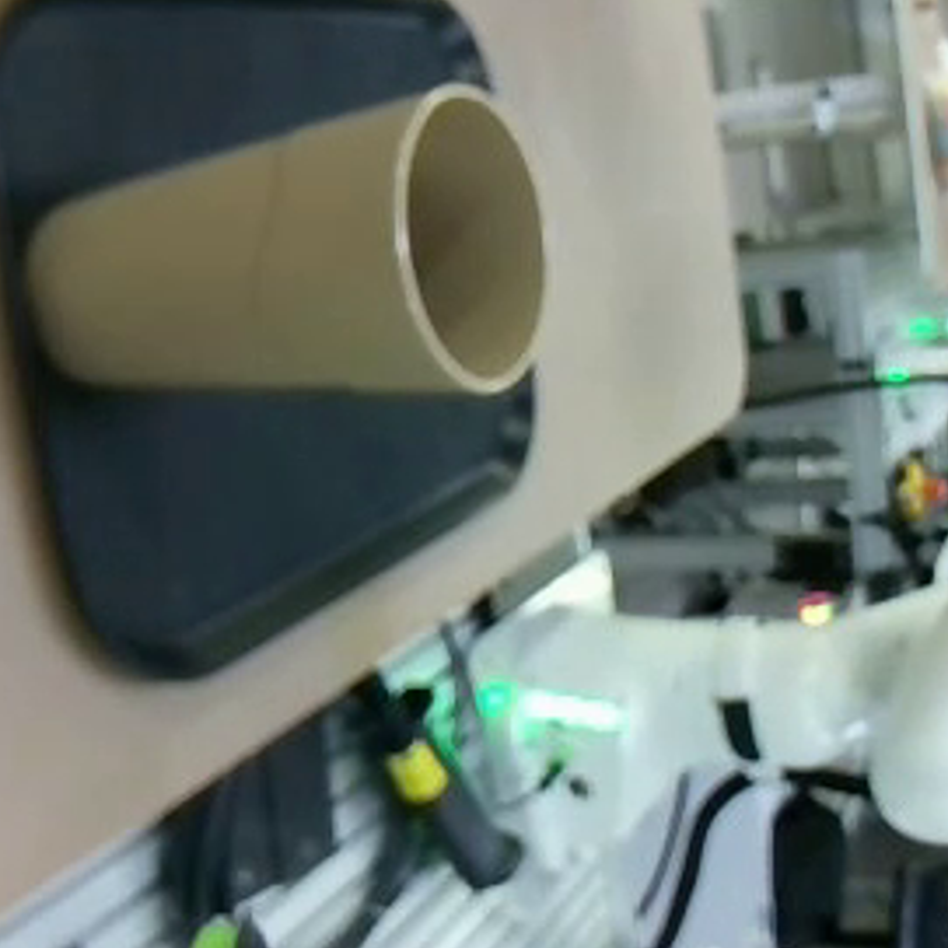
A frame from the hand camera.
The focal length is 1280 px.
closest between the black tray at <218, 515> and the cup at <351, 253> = cup
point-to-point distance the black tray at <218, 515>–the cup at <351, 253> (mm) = 194
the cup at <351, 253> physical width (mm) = 72
